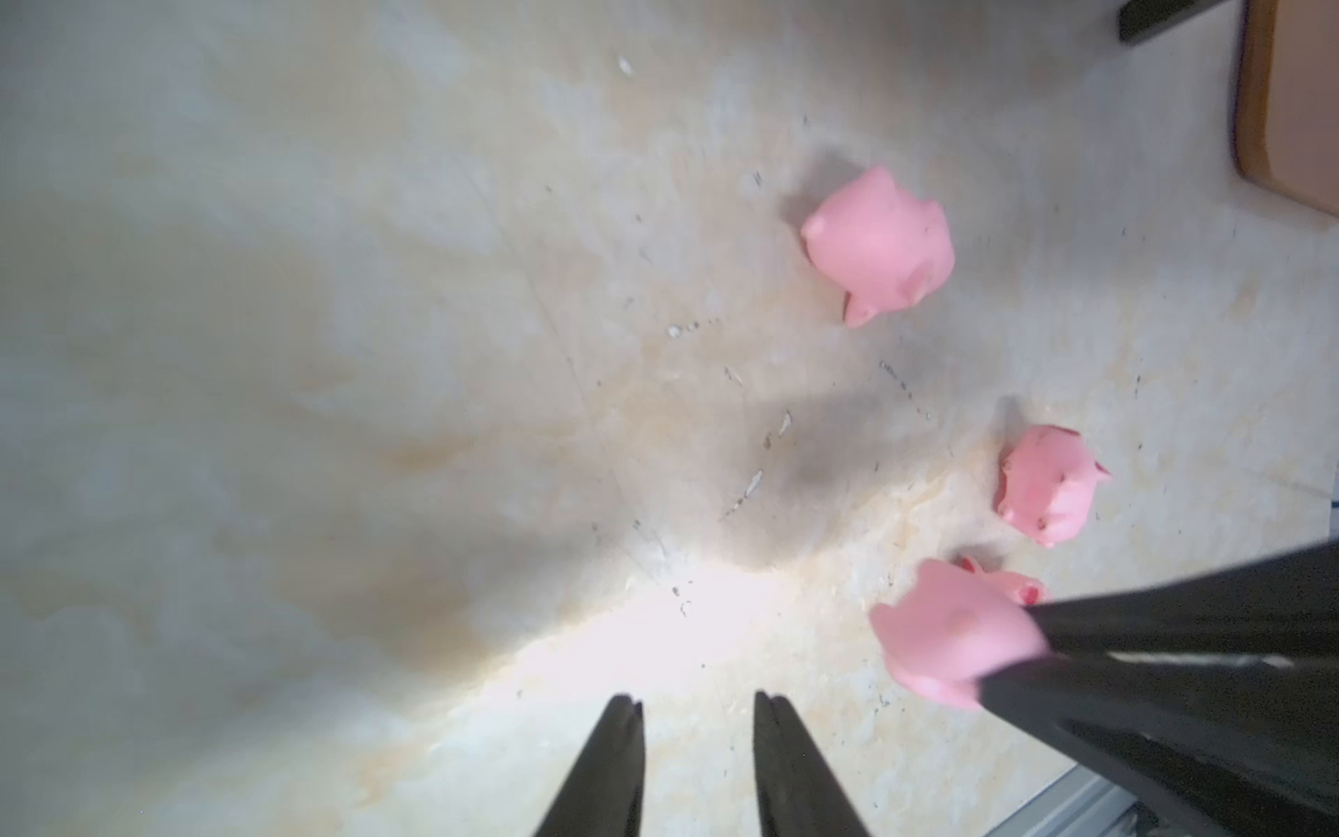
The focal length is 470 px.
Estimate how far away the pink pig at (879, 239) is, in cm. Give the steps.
Physical span ≈ 3.8 cm
Opposite edges: (849, 183), (914, 304)
Span in pixels = sqrt((914 - 849)^2 + (304 - 183)^2) = 137 px
Depth = focal length * physical span / span in pixels = 470 * 3.8 / 137 = 13.0 cm
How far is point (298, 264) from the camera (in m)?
0.096
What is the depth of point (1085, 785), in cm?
26.8
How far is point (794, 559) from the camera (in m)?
0.161
